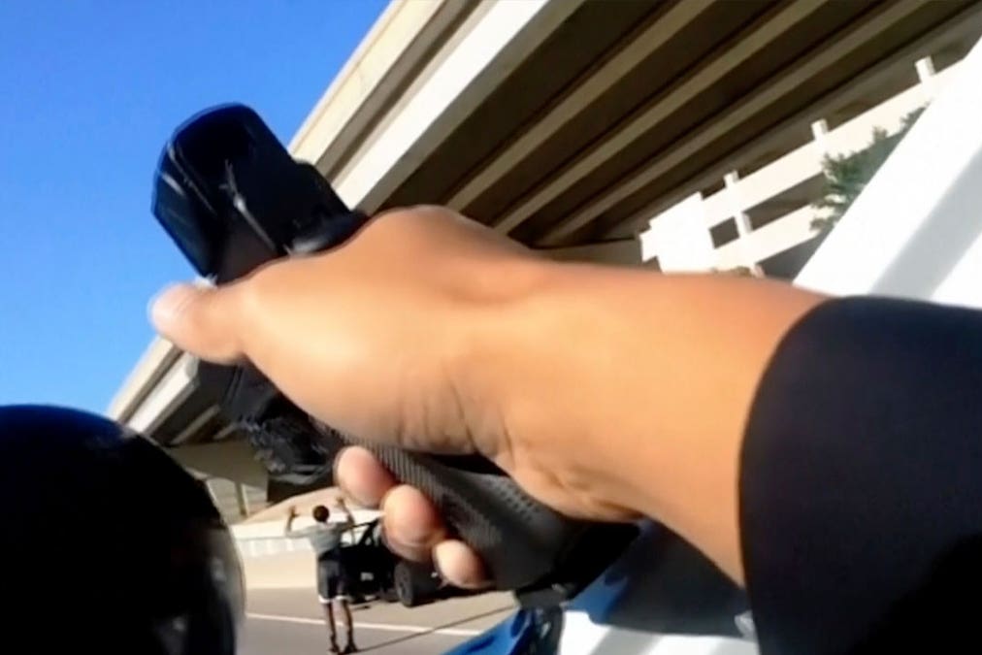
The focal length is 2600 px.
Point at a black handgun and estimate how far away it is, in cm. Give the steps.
Location: (307, 216)
Opposite edges: (170, 140), (554, 602)
Apparent size = √((554 − 170)² + (602 − 140)²) = 601 px
Real size ≈ 18.0 cm
Depth = focal length × real size ÷ apparent size = 2600 × 18.0 ÷ 601 = 77.9 cm
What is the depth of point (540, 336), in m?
0.68
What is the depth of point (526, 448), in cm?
71.7
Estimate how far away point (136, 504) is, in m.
0.68
